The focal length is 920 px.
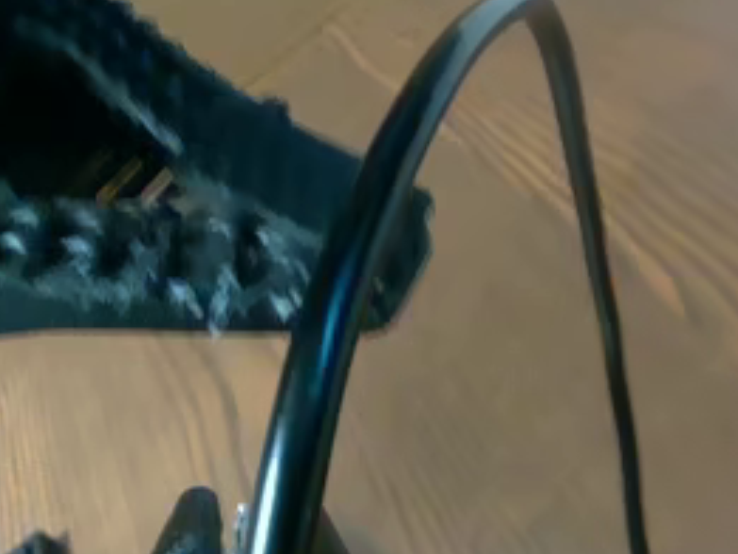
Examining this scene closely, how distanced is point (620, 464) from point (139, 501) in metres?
0.307

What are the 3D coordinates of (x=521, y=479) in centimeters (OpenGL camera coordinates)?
(7.2, -9.9, -47.3)

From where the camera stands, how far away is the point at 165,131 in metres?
0.102

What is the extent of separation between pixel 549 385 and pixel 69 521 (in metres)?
0.338

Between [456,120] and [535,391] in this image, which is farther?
[456,120]

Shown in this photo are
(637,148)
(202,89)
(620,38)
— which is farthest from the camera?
(620,38)

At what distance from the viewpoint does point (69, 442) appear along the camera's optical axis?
0.668 metres

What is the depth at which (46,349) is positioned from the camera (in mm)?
766

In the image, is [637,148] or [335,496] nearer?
[335,496]

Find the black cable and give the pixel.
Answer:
(405,125)

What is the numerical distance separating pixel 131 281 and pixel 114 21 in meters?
0.046

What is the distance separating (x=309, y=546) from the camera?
0.076m

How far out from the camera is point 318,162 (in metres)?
0.097

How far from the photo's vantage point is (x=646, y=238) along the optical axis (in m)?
0.529

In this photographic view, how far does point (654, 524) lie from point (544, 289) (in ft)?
0.506

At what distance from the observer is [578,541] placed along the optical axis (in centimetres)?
44.0

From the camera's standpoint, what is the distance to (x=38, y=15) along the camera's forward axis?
0.114m

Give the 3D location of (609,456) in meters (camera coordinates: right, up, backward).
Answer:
(0.110, -0.084, -0.458)
